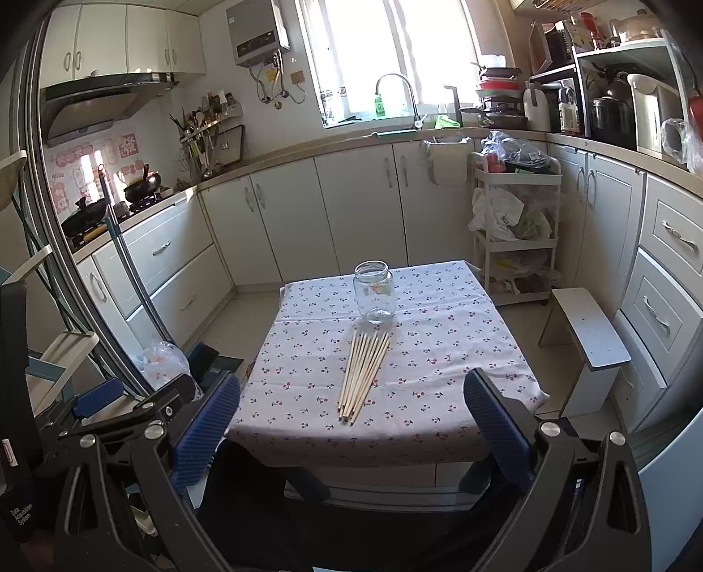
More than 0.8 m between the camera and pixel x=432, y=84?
yes
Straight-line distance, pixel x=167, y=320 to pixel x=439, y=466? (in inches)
52.8 in
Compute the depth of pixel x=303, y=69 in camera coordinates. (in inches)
54.6 in
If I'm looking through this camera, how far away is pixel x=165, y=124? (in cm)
150.3 cm
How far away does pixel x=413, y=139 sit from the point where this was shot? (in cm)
107.7 cm
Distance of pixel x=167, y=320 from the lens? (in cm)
116.2 cm
